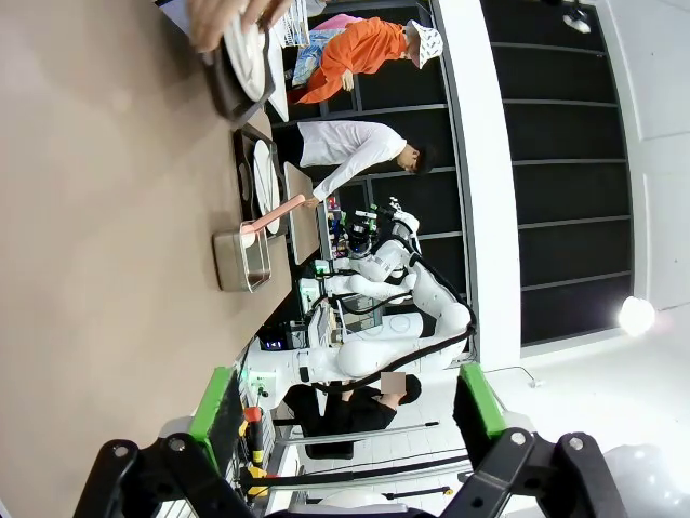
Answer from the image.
**Question:** Which is farther away in this picture, the spot at (158, 410) or the spot at (547, 254)?
**Answer:** The spot at (547, 254).

**Question:** camera to the pan at (242, 260) distance pls
I need it in m.
**Answer:** Roughly 0.64 metres.

**Question:** When you look at this photo, can you tell me which of the two, the spot at (397, 101) or the table at (87, 215), is positioned farther away from the camera that took it?
**Answer:** The spot at (397, 101).

**Question:** How far from the camera would you say the spot at (530, 395) is? I need it in m.
**Answer:** Roughly 4.15 metres.

**Question:** Tell me how far into the scene the spot at (499, 114) sits, measured from the camera. I need it in m.
**Answer:** Roughly 4.47 metres.

**Question:** what is distance between the spot at (530, 395) and the pan at (242, 260)
I need it in m.
**Answer:** Roughly 4.54 metres.

**Question:** Depth of the spot at (339, 77) from the viewer? I need it in m.
**Answer:** Roughly 1.85 metres.

